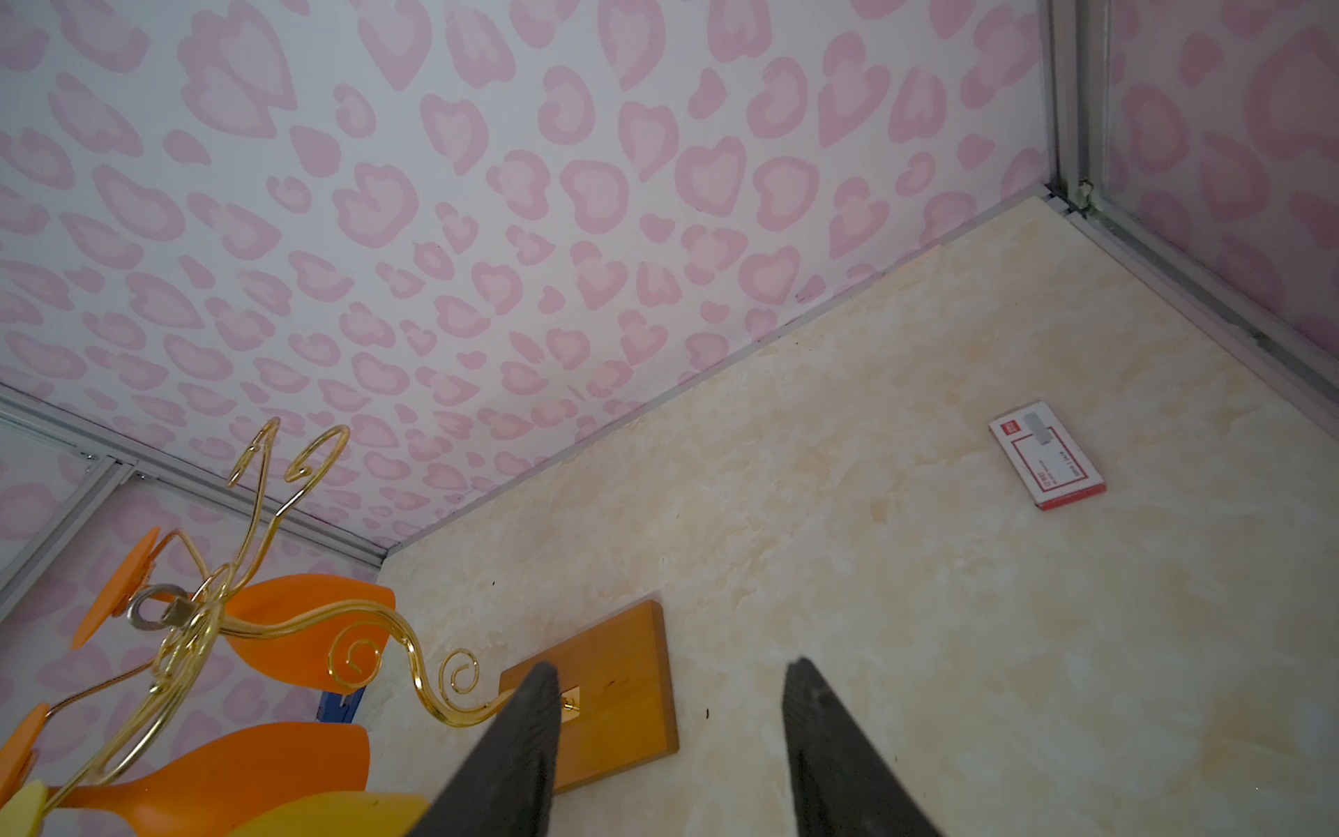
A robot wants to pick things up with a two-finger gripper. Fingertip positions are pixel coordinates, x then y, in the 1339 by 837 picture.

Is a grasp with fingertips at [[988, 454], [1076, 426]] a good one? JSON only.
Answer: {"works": true}

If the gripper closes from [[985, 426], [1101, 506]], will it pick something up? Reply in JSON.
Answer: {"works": true}

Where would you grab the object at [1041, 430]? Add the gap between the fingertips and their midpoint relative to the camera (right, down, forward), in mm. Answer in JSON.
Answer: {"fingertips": [[996, 474], [1092, 439]], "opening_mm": 62, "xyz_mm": [277, 25, 342]}

